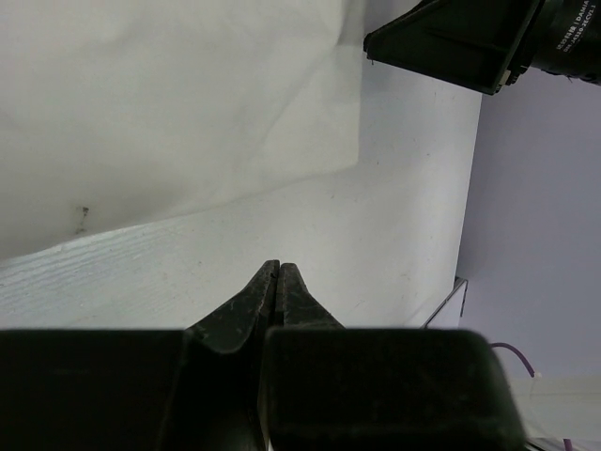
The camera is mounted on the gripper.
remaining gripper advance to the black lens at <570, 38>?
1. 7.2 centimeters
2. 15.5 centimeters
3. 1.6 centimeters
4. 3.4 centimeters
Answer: 2
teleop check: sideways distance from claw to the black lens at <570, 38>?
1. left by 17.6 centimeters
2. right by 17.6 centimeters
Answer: 2
